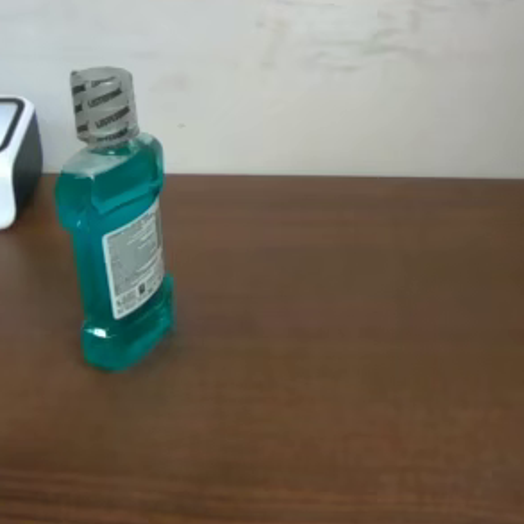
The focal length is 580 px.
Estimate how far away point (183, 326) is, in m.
0.401
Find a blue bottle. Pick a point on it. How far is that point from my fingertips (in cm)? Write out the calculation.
Where the fingertips would meet: pixel (256, 452), depth ≈ 9.5 cm
Blue bottle: pixel (109, 185), depth ≈ 30.1 cm
Forward = object depth − fingertip depth = 30.1 − 9.5 = 20.6 cm
Right of the fingertips ≈ -7.6 cm
Down from the fingertips ≈ -6.3 cm
Straight-line distance = √(forward² + right² + down²) = √(20.6² + (-7.6)² + (-6.3)²) = 22.8 cm
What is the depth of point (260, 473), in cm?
29.5
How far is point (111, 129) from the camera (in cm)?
30.2
